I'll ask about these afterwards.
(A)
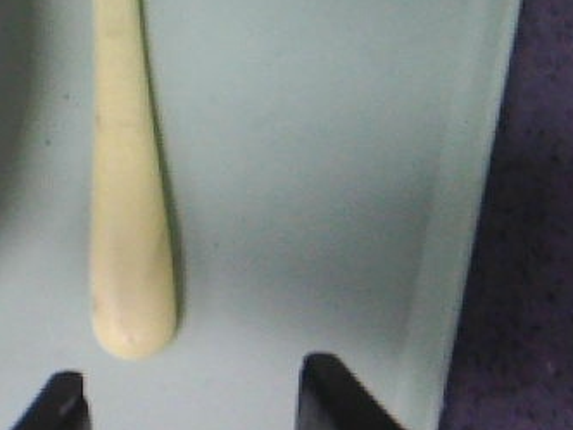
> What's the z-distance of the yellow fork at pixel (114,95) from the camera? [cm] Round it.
21 cm
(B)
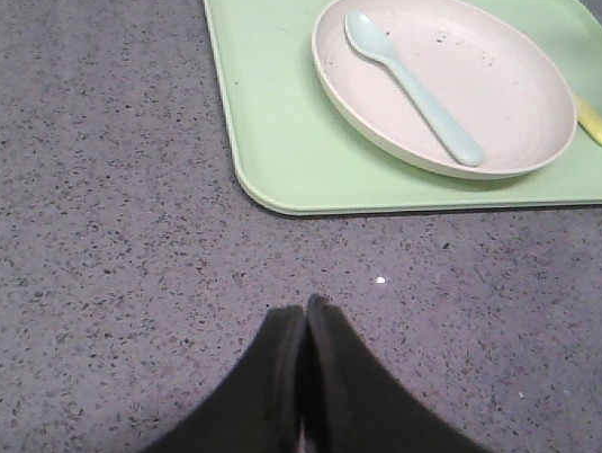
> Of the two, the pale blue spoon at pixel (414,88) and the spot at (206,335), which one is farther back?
The pale blue spoon at pixel (414,88)
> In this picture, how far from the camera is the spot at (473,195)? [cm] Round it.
36 cm
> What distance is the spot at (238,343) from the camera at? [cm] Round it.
27 cm
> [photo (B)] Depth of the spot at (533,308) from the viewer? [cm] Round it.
32 cm
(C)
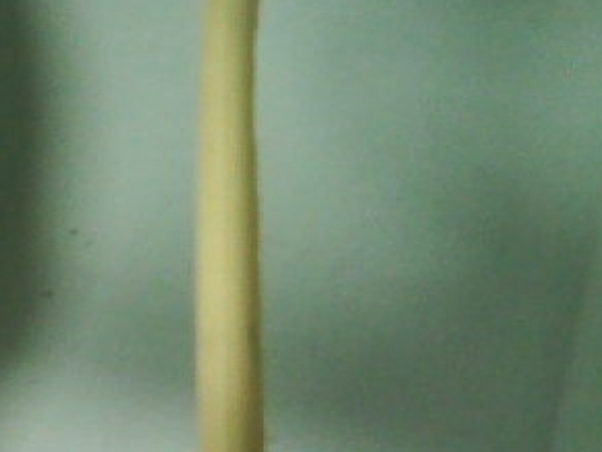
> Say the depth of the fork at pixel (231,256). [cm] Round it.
11 cm
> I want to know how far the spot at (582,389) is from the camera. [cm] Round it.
20 cm
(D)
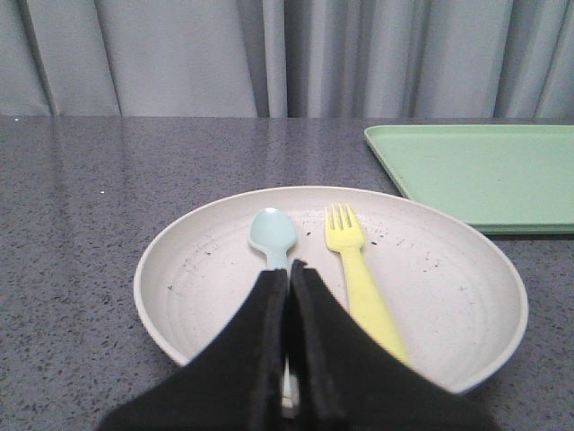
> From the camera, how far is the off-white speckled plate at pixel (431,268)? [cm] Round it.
28 cm
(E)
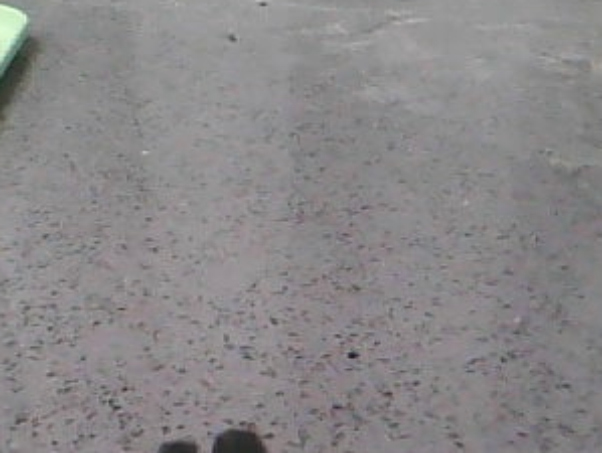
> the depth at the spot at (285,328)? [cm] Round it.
28 cm
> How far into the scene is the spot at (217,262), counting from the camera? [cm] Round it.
31 cm
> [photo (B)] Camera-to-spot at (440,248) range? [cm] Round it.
33 cm
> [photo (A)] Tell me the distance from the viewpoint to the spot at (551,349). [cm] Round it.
23 cm
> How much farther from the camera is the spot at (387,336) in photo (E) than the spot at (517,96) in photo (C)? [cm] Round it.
8 cm
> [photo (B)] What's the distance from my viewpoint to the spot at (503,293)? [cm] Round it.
32 cm
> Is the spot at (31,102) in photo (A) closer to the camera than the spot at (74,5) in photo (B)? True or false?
True
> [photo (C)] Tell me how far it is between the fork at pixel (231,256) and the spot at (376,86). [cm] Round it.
9 cm
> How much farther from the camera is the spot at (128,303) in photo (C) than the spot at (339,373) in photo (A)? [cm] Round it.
8 cm
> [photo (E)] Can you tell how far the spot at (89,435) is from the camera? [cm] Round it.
23 cm
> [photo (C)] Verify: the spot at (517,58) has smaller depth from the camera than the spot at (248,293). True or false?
False
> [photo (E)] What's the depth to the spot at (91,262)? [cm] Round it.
31 cm
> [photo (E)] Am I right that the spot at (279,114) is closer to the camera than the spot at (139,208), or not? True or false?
False
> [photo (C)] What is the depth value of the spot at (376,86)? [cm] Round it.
20 cm
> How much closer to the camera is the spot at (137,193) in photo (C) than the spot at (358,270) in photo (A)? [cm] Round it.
3 cm
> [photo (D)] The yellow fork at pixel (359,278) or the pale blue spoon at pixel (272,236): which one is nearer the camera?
The yellow fork
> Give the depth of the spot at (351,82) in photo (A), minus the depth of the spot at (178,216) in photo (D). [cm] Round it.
-13 cm
